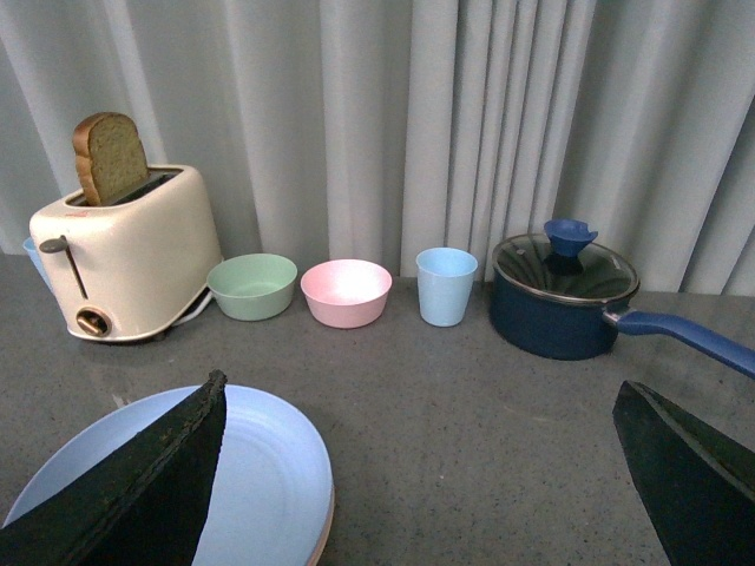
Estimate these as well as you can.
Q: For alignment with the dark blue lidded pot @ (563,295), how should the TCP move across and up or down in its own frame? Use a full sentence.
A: The alignment correction needed for the dark blue lidded pot @ (563,295) in gripper coordinates is 19 cm to the right and 19 cm down.
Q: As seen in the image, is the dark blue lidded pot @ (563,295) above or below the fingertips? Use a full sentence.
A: In the image, the dark blue lidded pot @ (563,295) is above the fingertips.
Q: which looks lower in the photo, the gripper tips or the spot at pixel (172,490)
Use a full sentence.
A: The spot at pixel (172,490) is lower in the photo.
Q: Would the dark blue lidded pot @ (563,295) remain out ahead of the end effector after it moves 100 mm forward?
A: Yep.
